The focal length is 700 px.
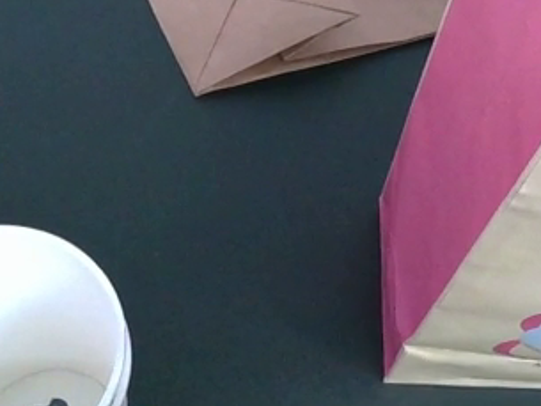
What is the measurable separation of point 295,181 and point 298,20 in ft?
0.355

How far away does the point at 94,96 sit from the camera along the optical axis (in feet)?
1.439

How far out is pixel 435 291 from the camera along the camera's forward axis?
0.258 metres

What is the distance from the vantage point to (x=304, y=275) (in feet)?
1.245

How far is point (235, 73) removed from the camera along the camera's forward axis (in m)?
0.439

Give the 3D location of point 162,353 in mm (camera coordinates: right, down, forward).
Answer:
(-53, 75, 353)

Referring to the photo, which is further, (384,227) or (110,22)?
(110,22)

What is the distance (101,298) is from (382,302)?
0.173m

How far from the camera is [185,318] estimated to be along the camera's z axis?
36.3 centimetres

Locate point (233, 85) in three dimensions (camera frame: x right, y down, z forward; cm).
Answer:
(-2.3, -7.4, 44.8)

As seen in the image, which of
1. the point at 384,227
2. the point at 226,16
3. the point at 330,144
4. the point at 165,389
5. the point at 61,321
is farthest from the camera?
the point at 226,16

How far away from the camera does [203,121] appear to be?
1.419 ft

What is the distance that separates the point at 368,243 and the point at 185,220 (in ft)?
0.336

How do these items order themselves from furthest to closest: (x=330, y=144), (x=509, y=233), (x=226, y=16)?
(x=226, y=16)
(x=330, y=144)
(x=509, y=233)

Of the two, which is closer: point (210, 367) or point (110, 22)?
point (210, 367)

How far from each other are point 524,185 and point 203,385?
21.4 cm

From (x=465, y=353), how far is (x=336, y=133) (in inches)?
7.04

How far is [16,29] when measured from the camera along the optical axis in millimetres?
464

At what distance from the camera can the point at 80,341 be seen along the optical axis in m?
0.292

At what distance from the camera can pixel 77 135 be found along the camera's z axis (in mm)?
421

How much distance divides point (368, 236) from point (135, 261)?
12.7 centimetres

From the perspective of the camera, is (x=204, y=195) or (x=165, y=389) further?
(x=204, y=195)

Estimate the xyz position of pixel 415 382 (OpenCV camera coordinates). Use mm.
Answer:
(74, 91, 348)
